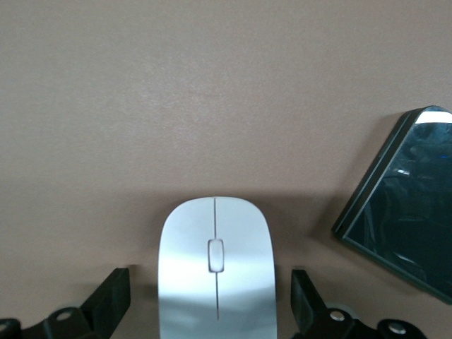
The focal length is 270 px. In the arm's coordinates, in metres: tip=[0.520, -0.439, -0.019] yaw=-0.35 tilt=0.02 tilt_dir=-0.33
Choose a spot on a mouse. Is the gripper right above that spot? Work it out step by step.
Mouse: at (215, 285)
Spot straight below the gripper: (211, 276)
Offset right in the picture ≈ 0.003 m
Offset up in the picture ≈ 0.011 m (measured parallel to the ground, though from here the point appears below the landing spot)
Picture right, in the arm's axes = (cos(yaw), sin(yaw)) = (cos(-0.35), sin(-0.35)) = (0.939, -0.343)
Picture up, in the arm's axes = (-sin(yaw), cos(yaw)) = (0.343, 0.939)
Move = offset right · picture right + offset up · picture up = 0.003 · (0.939, -0.343) + 0.011 · (0.343, 0.939) = (0.007, 0.009) m
New position = tip + move = (0.520, -0.439) + (0.007, 0.009) = (0.527, -0.430) m
Distance to move = √(0.007² + 0.009²) = 0.011 m
Lined up (within 0.02 m)? 0.011 < 0.02, so yes
